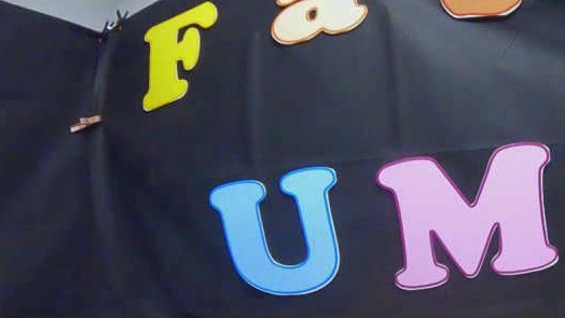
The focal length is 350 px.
Along the camera's viewing axis, the point at x=316, y=215 is 74 cm out.
The point at x=218, y=109 is farther from the camera than the point at x=462, y=49 by 23 cm.
The distance between the lens and the point at x=423, y=46 is 65 cm.
A string stretched from the point at x=517, y=132 to the point at x=423, y=46 would measure 28 cm.
The camera is separated from the point at x=517, y=132 by 57 cm.
